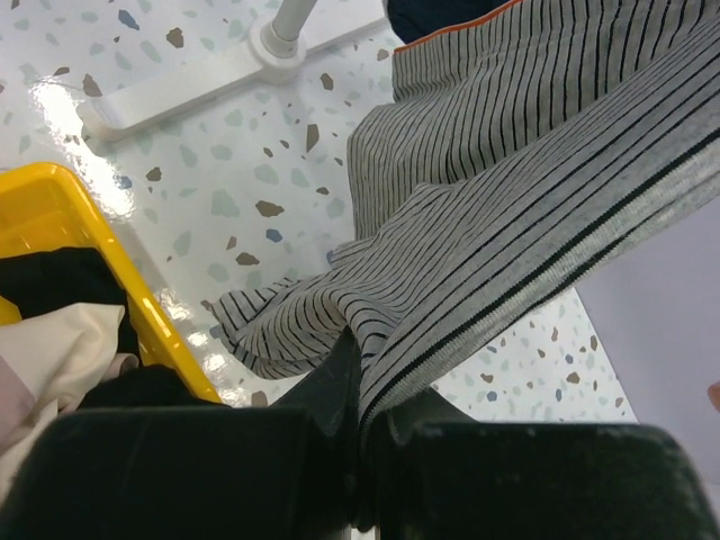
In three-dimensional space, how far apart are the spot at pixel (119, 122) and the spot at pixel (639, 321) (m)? 0.614 m
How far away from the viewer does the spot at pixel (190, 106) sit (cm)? 38.4 cm
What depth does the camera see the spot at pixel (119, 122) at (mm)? 344 mm
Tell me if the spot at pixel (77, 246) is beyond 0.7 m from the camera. Nope
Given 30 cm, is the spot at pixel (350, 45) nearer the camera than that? Nope
